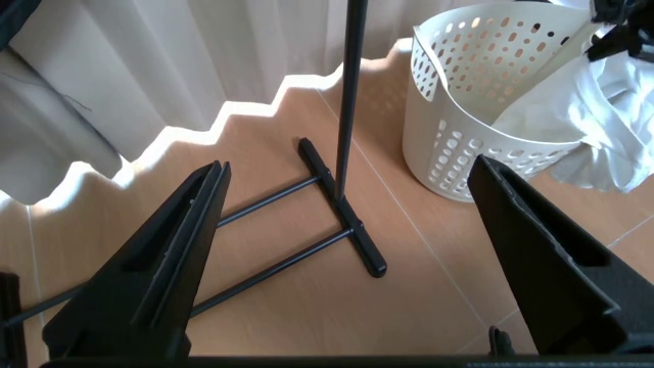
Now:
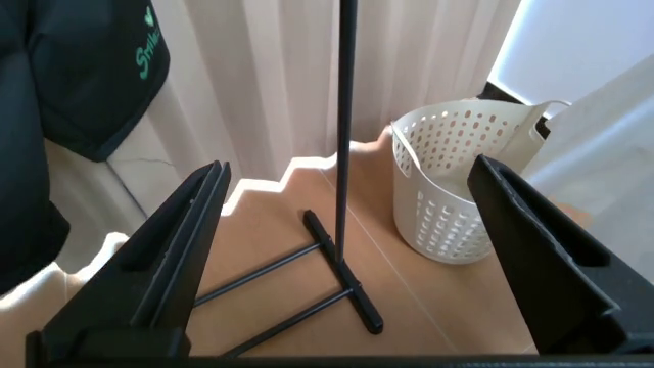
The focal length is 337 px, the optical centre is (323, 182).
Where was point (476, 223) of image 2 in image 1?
[508, 160]
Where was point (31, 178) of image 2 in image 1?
out of view
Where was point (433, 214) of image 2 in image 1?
[456, 147]
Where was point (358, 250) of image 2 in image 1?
[360, 185]
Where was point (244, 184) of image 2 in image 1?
[230, 108]
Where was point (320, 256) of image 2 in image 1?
[317, 191]
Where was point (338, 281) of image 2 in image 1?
[338, 220]
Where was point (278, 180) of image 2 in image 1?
[269, 102]
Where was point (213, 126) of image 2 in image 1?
[183, 30]
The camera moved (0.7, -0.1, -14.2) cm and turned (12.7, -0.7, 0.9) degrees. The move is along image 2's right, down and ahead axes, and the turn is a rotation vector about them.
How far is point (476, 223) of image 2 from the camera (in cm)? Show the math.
Same point in image 1: (508, 160)
Lens distortion: small
Without the rotation = (508, 160) rotated by (-12.7, 0.7, -0.9) degrees = (515, 232)
Disparity in x = 515 - 476 = 39 px
Pixels from centre = 515 - 323 = 192 px
Depth = (focal length · move right - pixels from centre · move ahead) / disparity = (337 · 0.7 - 192 · (-14.2)) / 39 = (235.9 - (-2726.4)) / 39 = 2962.3 / 39 = 76.0 cm
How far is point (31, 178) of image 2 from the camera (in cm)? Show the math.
Same point in image 1: out of view, so can't triangulate
Depth by eye ≈ 32.5 cm
